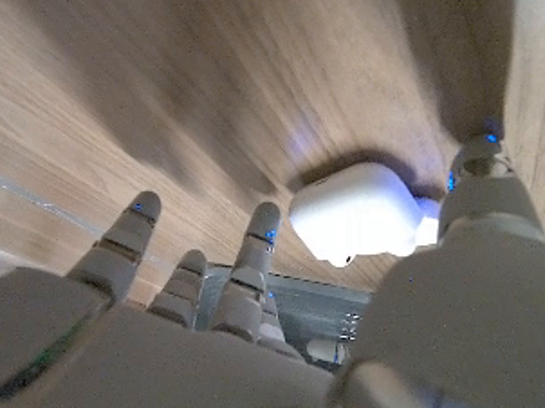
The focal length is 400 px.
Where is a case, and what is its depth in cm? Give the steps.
Pixel: (363, 210)
Opposite edges: (358, 163), (374, 253)
Apparent size = √((374 - 358)² + (253 - 163)²) = 91 px
Real size ≈ 3.9 cm
Distance from the camera = focal length × real size / apparent size = 400 × 3.9 / 91 = 17.1 cm
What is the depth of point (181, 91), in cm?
14.4
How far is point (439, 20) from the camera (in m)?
0.100
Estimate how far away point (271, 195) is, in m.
0.209
